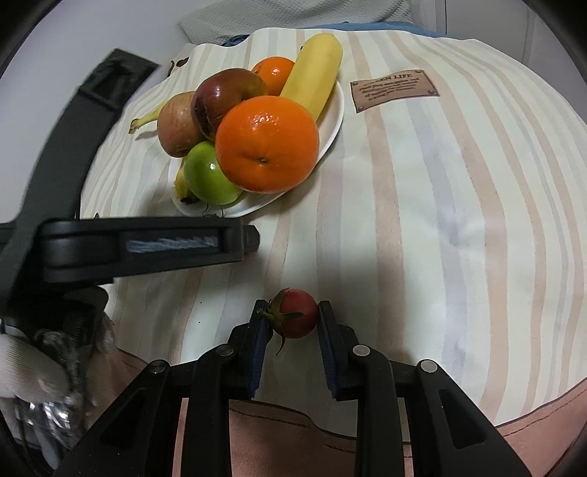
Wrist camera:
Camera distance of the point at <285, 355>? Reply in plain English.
Depth: 12.2 cm.
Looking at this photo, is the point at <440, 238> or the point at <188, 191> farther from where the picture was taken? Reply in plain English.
The point at <188, 191> is more distant.
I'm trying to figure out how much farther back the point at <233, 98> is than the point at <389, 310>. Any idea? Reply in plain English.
Something like 2.4 cm.
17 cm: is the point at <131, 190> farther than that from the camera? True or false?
True
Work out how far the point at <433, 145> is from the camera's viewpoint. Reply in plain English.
Estimated at 11.3 cm.
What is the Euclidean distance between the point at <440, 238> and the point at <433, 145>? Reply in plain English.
Best guess: 6.3 cm.
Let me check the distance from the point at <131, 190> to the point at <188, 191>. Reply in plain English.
Best guess: 11.0 cm.
